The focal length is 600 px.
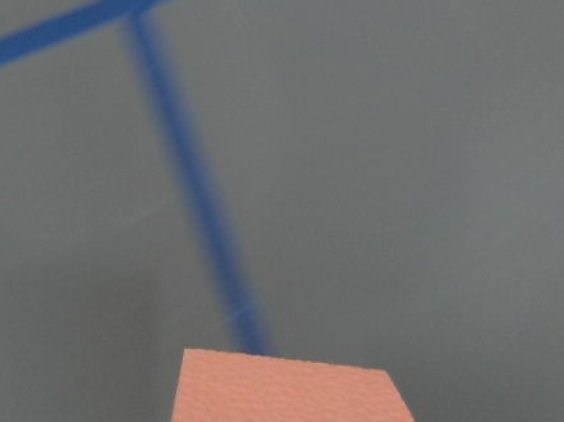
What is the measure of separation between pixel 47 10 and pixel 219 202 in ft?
0.343

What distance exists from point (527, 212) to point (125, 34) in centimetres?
19.7

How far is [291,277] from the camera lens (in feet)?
0.863

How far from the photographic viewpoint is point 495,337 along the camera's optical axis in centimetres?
28.7

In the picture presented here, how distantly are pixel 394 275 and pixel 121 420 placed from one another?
13.3cm

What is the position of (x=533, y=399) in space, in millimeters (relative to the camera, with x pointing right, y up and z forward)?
(118, -89, 295)

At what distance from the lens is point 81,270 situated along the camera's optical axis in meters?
0.243

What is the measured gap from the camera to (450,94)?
10.66 inches

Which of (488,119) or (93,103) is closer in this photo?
(93,103)

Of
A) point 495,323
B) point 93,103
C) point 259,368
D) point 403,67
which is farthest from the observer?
point 495,323

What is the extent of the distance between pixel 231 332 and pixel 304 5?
144mm

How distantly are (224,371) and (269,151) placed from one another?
129 millimetres

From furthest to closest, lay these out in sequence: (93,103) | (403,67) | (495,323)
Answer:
(495,323)
(403,67)
(93,103)

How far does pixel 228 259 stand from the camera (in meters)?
0.256

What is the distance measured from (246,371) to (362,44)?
166 mm

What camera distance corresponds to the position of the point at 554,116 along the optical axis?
0.927 ft

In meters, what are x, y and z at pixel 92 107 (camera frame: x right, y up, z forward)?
(-0.077, 0.042, 0.238)

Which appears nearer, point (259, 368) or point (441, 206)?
point (259, 368)

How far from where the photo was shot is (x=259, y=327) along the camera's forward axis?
0.262m

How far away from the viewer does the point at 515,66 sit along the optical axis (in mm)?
276

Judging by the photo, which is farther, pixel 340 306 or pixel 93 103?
pixel 340 306

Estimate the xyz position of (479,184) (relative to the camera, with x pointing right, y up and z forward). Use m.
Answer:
(0.090, 0.012, 0.278)

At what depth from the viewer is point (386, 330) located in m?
0.275
